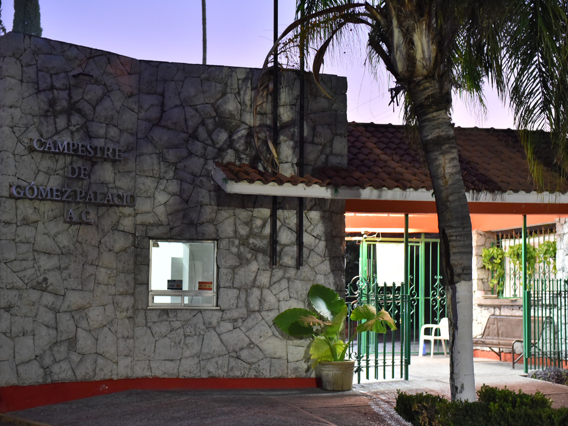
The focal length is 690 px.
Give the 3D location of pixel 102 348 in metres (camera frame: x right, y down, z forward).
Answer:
(-2.58, 1.93, 9.85)

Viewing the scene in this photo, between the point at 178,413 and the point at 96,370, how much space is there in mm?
1889

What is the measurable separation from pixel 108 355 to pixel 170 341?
91 centimetres

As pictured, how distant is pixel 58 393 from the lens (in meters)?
9.44

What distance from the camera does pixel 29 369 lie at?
363 inches

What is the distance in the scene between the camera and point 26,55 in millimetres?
9565

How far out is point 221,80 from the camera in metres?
10.9

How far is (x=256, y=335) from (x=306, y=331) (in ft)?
2.55

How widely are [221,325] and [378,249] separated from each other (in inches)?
257

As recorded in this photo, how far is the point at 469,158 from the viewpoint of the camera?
12.3 metres

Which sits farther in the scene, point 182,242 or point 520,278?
point 520,278

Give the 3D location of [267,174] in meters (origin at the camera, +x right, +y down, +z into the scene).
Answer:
(-0.24, -0.58, 10.33)

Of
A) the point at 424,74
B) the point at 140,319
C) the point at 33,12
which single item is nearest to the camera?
the point at 424,74

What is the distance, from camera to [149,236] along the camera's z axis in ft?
33.9

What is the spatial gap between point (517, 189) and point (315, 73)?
3.95 metres

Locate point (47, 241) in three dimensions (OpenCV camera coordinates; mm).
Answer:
(-3255, 386, 9555)

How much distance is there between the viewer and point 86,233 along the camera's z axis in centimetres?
989

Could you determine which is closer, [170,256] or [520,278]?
[170,256]

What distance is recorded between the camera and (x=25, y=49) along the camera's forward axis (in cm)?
957

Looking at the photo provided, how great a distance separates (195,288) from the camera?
10.6 meters

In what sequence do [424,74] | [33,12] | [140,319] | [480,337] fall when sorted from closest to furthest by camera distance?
[424,74]
[140,319]
[480,337]
[33,12]

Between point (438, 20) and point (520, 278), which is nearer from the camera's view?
point (438, 20)

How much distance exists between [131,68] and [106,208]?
2166 mm
